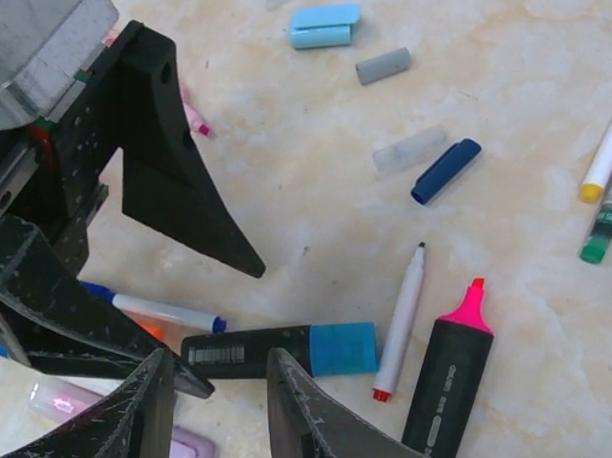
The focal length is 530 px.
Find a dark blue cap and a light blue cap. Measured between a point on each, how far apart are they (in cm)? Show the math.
Dark blue cap: pixel (463, 151), depth ≈ 27.8 cm
Light blue cap: pixel (342, 342), depth ≈ 26.3 cm
Difference in the image plane ≈ 12.1 cm
Depth difference = 27.8 - 26.3 = 1.5 cm
Total distance = sqrt(difference in the image plane^2 + depth difference^2) = sqrt(12.1^2 + 1.5^2) = 12.2 cm
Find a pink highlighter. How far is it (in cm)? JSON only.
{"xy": [58, 399], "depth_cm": 30.4}
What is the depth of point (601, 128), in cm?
27.1
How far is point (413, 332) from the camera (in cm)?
27.1
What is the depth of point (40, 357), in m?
0.214
